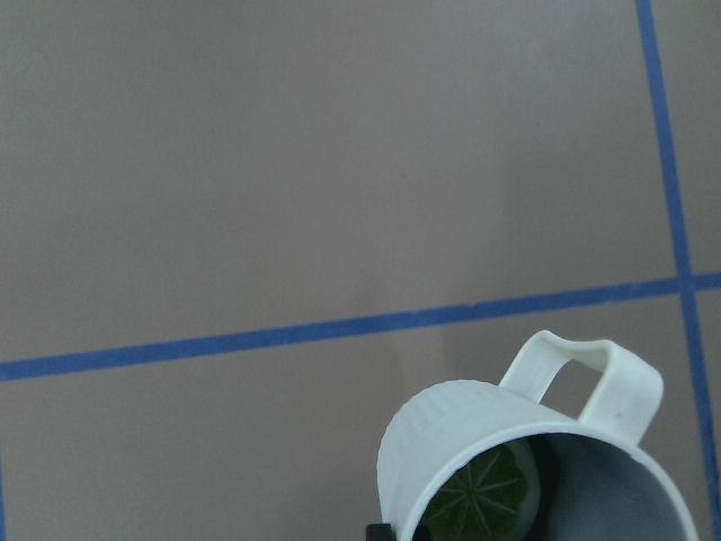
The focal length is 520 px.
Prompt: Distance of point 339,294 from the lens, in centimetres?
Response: About 29.8 centimetres from the camera.

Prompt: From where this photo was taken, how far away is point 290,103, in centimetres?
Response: Close to 30.2 centimetres.

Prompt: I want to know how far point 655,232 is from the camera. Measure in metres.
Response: Close to 0.317 metres.

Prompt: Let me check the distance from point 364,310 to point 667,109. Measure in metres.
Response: They're about 0.225 metres apart.

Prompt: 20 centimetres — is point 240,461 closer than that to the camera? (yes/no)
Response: no

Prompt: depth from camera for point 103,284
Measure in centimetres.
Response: Its depth is about 28.6 centimetres.

